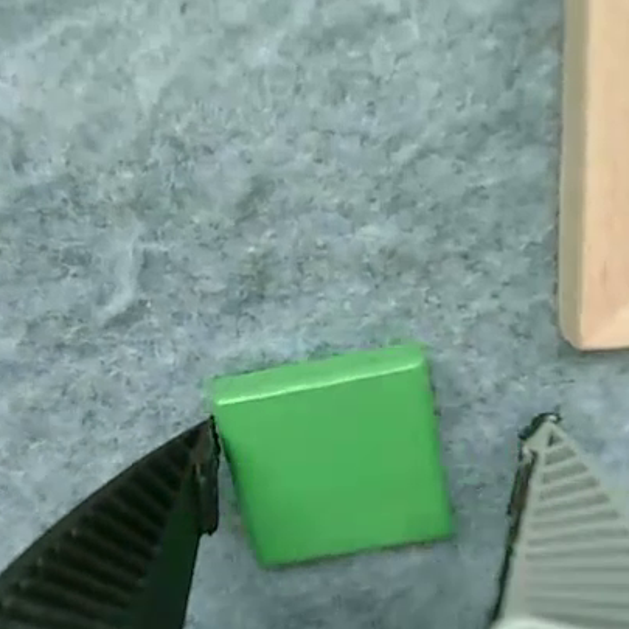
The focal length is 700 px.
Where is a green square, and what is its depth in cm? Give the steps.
Pixel: (331, 455)
Opposite edges: (231, 473), (438, 438)
Size in pixels = √((438 − 231)² + (473 − 438)²) = 210 px
Actual size ≈ 3.4 cm
Depth = focal length × actual size / size in pixels = 700 × 3.4 / 210 = 11.3 cm
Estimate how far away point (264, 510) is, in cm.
12.0
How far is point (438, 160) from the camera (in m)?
0.104
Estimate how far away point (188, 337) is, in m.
0.116
